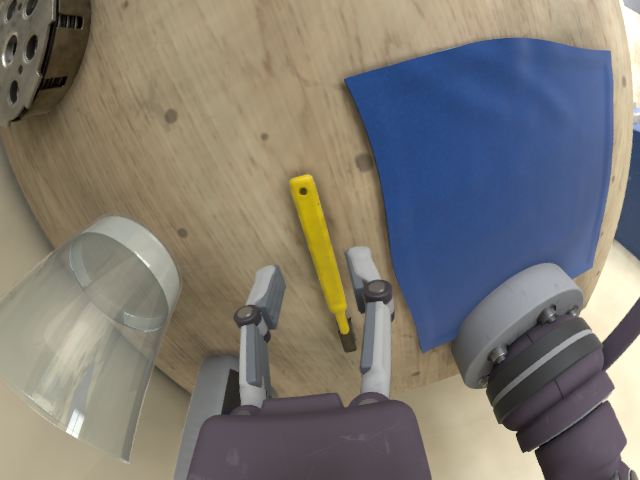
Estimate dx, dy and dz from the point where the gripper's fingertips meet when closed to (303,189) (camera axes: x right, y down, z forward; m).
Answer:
(-0.007, -0.052, 0.025)

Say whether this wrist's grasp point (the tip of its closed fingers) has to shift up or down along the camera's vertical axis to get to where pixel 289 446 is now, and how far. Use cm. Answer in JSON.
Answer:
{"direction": "down", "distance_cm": 2.1}

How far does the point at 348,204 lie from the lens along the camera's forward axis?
0.164 metres

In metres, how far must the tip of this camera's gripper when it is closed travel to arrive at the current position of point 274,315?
0.026

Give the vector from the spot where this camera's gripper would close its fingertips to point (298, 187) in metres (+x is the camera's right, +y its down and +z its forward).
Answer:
(-0.009, -0.051, 0.014)

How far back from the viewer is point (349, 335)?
0.678 feet

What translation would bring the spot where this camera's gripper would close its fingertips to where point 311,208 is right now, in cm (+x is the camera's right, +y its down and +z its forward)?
(-0.2, -4.0, 2.1)

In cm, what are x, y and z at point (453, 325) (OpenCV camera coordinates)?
(13.5, 8.6, 23.0)

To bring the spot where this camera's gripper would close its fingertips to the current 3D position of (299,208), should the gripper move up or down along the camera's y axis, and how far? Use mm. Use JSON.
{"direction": "up", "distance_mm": 40}

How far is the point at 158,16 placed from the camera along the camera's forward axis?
0.092 meters

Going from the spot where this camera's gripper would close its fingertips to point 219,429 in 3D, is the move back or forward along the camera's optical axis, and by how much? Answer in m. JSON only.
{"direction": "back", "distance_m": 0.080}

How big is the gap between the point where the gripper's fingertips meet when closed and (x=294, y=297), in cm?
8.2

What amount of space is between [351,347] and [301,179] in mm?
153

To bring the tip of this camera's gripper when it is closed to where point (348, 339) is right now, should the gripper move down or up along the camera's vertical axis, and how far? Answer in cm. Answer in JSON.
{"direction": "down", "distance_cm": 6.2}

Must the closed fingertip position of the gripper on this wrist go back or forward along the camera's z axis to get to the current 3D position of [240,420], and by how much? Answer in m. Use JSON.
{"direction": "back", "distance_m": 0.077}

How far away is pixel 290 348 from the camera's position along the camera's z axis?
0.788ft

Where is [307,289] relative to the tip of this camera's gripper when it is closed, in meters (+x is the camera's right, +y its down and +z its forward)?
(-0.007, 0.016, 0.072)

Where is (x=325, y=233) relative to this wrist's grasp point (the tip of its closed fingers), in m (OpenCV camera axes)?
(0.006, -0.026, 0.030)

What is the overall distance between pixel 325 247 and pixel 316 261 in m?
0.012
